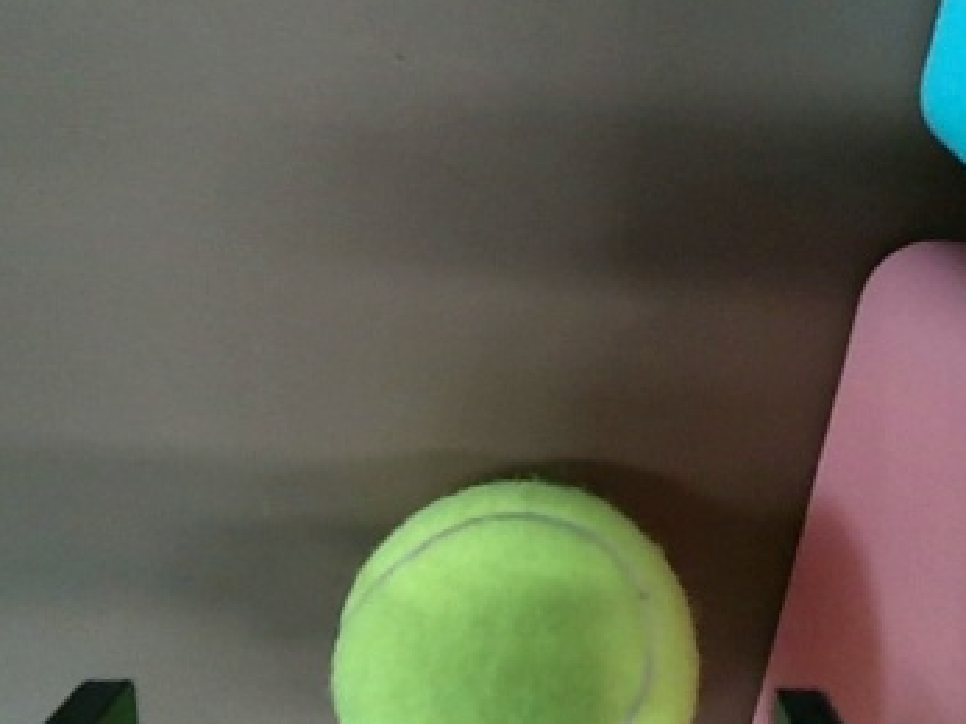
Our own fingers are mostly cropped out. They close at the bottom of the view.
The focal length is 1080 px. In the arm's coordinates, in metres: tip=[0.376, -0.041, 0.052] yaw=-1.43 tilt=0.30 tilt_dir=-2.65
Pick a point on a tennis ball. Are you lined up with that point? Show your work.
Tennis ball: at (513, 664)
Spot straight below the gripper: (460, 661)
Offset right in the picture ≈ 0.009 m
Offset up in the picture ≈ 0.000 m
Picture right, in the arm's axes = (cos(yaw), sin(yaw)) = (cos(-1.43), sin(-1.43)) = (0.140, -0.990)
Picture up, in the arm's axes = (-sin(yaw), cos(yaw)) = (0.990, 0.140)
Move = offset right × picture right + offset up × picture up = 0.009 × (0.140, -0.990) + 0.000 × (0.990, 0.140) = (0.001, -0.009) m
New position = tip + move = (0.376, -0.041) + (0.001, -0.009) = (0.377, -0.050) m
Distance to move = √(0.001² + (-0.009)²) = 0.009 m
Lined up (within 0.02 m)? 0.009 < 0.02, so yes
